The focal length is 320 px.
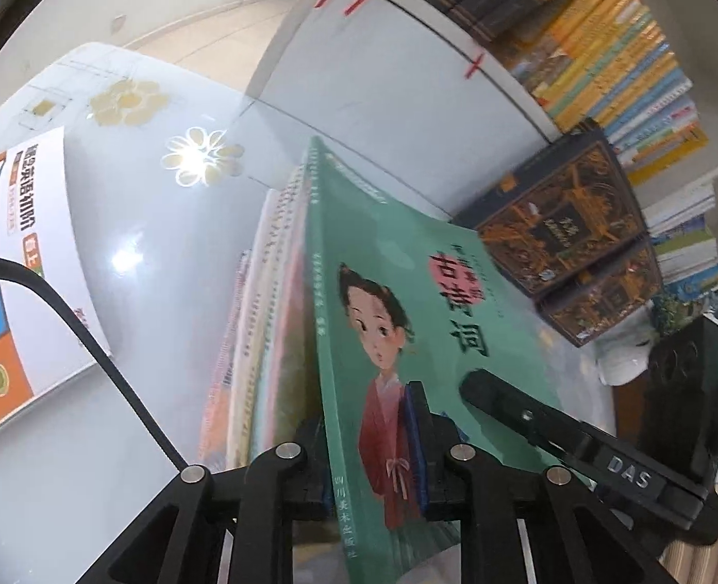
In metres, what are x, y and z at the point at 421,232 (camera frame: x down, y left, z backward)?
(-0.042, -0.044, -0.218)

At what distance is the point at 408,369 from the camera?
0.133m

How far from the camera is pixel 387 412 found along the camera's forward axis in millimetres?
112

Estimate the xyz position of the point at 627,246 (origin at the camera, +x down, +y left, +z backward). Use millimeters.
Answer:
(-73, -391, -338)

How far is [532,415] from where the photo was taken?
116mm

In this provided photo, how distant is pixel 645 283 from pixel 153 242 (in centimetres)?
66.5

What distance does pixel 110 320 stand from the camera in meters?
0.146

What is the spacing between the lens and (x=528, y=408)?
119mm

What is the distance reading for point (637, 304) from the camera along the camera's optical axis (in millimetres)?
423

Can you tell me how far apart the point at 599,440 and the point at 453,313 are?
0.370 feet

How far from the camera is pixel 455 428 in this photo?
8.8 centimetres

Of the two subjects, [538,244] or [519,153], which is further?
[538,244]

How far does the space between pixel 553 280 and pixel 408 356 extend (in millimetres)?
391

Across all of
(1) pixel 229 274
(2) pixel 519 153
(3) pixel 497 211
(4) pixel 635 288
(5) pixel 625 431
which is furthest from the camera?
(5) pixel 625 431

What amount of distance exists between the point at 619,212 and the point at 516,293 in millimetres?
198

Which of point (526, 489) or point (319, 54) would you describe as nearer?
point (526, 489)

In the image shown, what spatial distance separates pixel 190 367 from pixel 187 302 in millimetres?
41

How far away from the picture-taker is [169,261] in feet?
0.600

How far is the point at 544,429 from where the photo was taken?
4.27 inches

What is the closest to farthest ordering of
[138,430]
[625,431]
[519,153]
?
1. [138,430]
2. [519,153]
3. [625,431]

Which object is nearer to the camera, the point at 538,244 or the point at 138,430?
the point at 138,430

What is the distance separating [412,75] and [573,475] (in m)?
0.324

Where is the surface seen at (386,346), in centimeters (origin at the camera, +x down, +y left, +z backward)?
(2.3, -1.1, -13.2)
